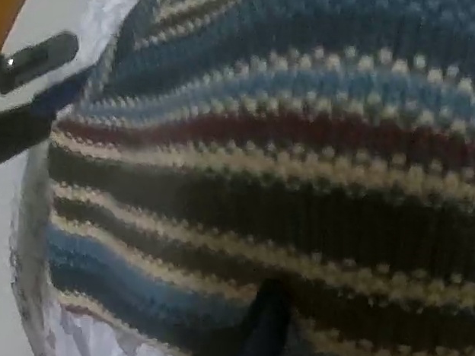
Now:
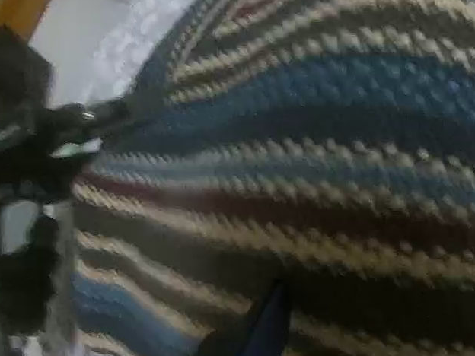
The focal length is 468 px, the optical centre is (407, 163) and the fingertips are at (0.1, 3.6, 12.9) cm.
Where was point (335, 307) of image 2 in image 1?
[317, 233]
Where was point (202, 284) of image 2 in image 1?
[177, 221]
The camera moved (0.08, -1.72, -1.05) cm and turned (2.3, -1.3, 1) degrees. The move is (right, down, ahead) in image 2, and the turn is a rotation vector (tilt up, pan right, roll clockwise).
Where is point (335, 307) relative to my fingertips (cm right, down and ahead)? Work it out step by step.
In image 1: (317, 233)
Lens distortion: too large to triangulate
Depth ~ 12.6 cm
Right of the camera = (x - centre x) * depth / focal length = (335 - 407) * 12.6 / 468 = -1.9 cm
Down from the camera = (y - centre y) * depth / focal length = (307 - 163) * 12.6 / 468 = 3.9 cm
From the fingertips = (right, down, depth) - fingertips = (-1.9, 3.9, 12.6) - (0.1, 3.6, 12.9) = (-2.0, 0.3, -0.3) cm
Is that point where the fingertips would close? maybe
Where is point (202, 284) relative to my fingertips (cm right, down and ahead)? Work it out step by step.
In image 1: (177, 221)
Lens distortion: too large to triangulate
Depth ~ 15.9 cm
Right of the camera ~ -7.6 cm
Down from the camera ~ 4.5 cm
From the fingertips = (right, down, depth) - fingertips = (-7.6, 4.5, 15.9) - (0.1, 3.6, 12.9) = (-7.7, 0.9, 3.0) cm
Is that point where the fingertips would close? no
